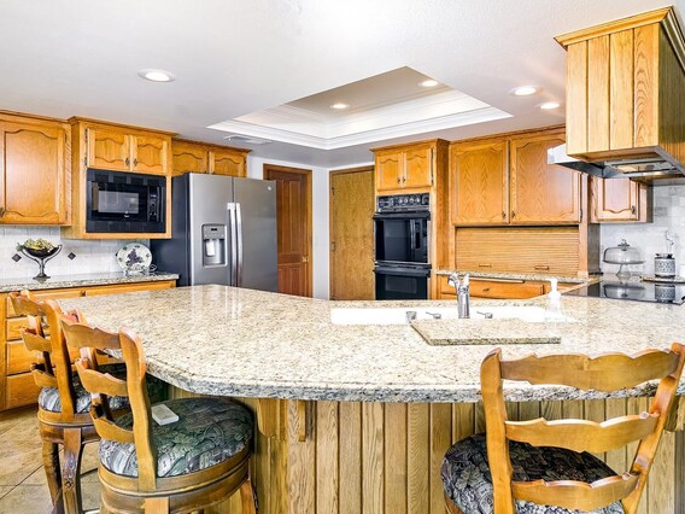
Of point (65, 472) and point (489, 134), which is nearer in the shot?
point (65, 472)

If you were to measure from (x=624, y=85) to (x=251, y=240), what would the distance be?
3.18 m

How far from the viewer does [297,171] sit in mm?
5670

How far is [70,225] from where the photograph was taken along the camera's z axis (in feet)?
11.9

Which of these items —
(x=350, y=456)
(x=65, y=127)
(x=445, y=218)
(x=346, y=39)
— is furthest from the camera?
(x=445, y=218)

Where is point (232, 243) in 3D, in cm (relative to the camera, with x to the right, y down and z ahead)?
(-100, -13, 417)

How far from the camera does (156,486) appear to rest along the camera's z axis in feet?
3.70

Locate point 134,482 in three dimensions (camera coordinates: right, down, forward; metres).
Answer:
(-0.52, 0.56, 1.15)

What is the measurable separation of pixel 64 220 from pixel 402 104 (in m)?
3.00

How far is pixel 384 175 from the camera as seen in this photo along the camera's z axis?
4.74 metres

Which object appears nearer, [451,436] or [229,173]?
[451,436]

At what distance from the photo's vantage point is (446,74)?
2637 mm

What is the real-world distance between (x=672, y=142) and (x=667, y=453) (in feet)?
4.73

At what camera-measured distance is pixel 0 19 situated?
1.94 m

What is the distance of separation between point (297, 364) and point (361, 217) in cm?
464

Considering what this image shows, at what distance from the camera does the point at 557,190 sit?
12.8ft

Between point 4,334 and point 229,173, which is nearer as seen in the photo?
point 4,334

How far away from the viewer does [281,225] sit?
551cm

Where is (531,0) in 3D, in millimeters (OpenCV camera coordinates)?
(732, -995, 1822)

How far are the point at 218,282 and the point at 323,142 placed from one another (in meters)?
1.81

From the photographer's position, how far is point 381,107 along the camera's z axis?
4.33 metres

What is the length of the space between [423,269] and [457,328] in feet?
9.84

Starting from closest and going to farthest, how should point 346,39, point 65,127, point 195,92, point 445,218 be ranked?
point 346,39
point 195,92
point 65,127
point 445,218
